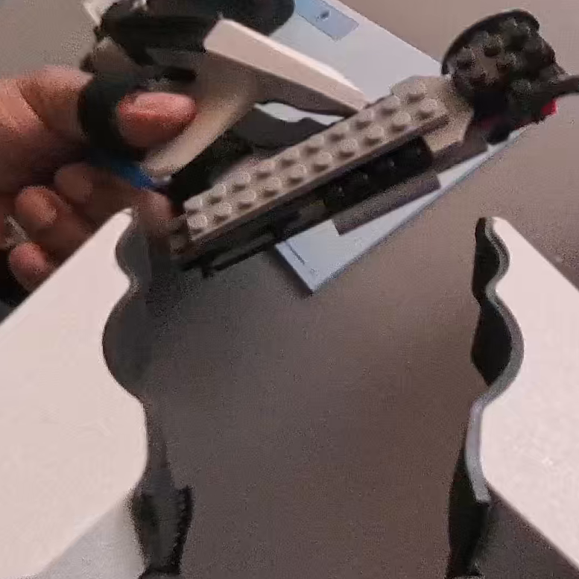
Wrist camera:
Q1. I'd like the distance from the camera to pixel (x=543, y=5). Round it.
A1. 30cm

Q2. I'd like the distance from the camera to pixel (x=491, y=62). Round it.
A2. 16cm

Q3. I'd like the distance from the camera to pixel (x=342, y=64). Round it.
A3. 33cm

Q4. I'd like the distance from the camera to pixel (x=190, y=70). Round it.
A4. 22cm

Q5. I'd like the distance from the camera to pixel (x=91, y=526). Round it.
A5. 7cm

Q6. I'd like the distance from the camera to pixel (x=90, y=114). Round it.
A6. 21cm

